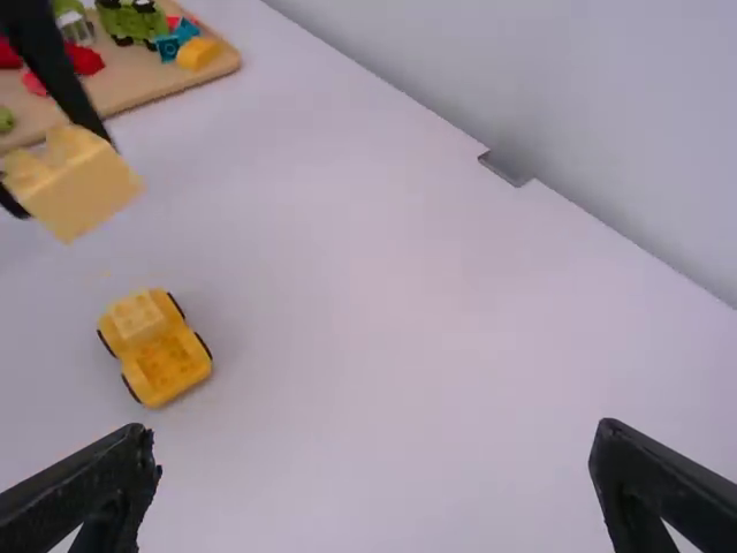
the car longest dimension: 8.7 cm.
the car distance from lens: 34.2 cm.
